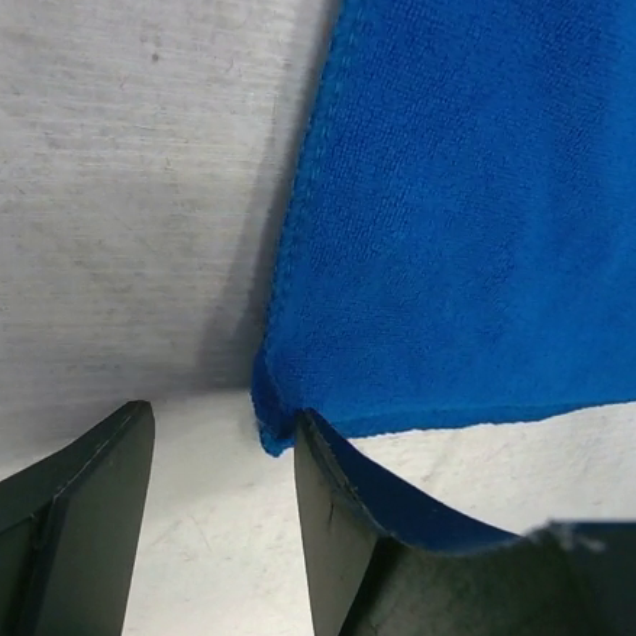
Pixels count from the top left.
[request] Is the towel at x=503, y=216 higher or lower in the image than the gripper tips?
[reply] higher
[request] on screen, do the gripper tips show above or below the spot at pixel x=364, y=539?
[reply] above
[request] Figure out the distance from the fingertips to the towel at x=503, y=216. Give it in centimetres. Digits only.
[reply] 9.4
